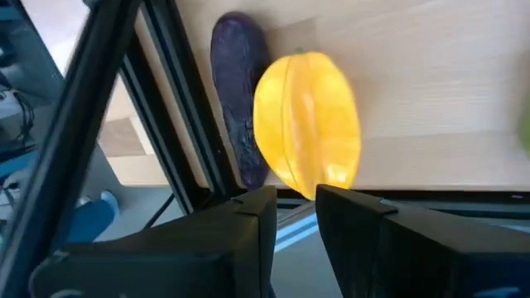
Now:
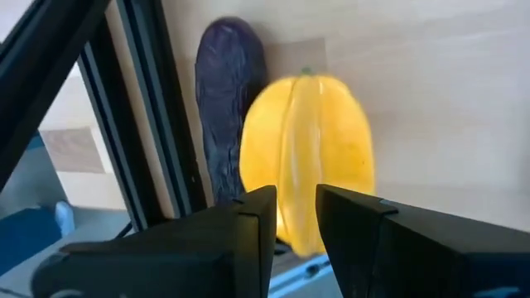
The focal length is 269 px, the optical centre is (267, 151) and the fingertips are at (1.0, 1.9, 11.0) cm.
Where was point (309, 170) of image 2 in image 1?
[307, 132]
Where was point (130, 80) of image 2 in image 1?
[158, 74]
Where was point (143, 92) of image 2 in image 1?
[170, 82]
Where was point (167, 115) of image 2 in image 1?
[192, 99]
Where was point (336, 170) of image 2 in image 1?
[329, 130]
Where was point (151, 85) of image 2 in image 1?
[176, 76]
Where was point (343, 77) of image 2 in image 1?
[332, 50]
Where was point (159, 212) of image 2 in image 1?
[194, 183]
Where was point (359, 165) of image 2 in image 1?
[347, 124]
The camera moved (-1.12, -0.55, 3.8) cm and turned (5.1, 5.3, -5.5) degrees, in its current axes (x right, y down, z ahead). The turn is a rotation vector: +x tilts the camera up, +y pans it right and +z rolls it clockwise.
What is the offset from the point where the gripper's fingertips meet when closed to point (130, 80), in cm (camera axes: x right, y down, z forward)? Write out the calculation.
Match in image 1: (158, 74)
Lens distortion: small
Without the rotation = (158, 74) rotated by (-5.1, -5.3, 5.5) degrees = (138, 85)
Disparity in x = 138 - 130 = 8 px, too small to triangulate
Estimated depth ≈ 23.4 cm
Right of the camera = (x - centre x) × depth / focal length = (130 - 267) × 23.4 / 269 = -11.9 cm
Down from the camera = (y - centre y) × depth / focal length = (80 - 151) × 23.4 / 269 = -6.2 cm
Offset = (right, down, depth) - fingertips = (-11.9, -6.2, 23.4) - (1.0, 1.9, 11.0) = (-12.9, -8.1, 12.4) cm
Would closing now pinch that exact spot? no
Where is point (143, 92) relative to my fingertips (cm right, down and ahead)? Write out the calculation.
Match in image 1: (170, 82)
Lens distortion: small
Without the rotation = (170, 82) rotated by (-5.1, -5.3, 5.5) degrees = (149, 95)
Disparity in x = 149 - 143 = 6 px, too small to triangulate
Estimated depth ≈ 21.7 cm
Right of the camera = (x - centre x) × depth / focal length = (143 - 267) × 21.7 / 269 = -10.0 cm
Down from the camera = (y - centre y) × depth / focal length = (92 - 151) × 21.7 / 269 = -4.8 cm
Offset = (right, down, depth) - fingertips = (-10.0, -4.8, 21.7) - (1.0, 1.9, 11.0) = (-11.0, -6.7, 10.7) cm
Would closing now pinch that exact spot? no
